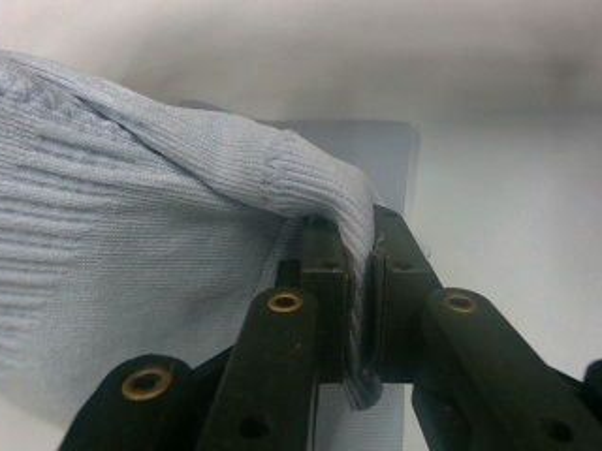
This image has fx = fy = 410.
The surface at column 369, row 102 sits 9 inches from the camera.
The camera sees the surface at column 254, row 102 at a depth of 10 inches.
The range from the camera to the surface at column 435, row 359 is 3 inches.
The surface at column 412, row 55 lies at roughly 10 inches from the camera.
The real-world distance between the surface at column 412, row 55 and the surface at column 254, row 102 is approximately 4 inches.
A string stretched from the surface at column 268, row 331 to the surface at column 290, row 121 would measure 7 inches.
The camera sees the surface at column 290, row 121 at a depth of 9 inches.
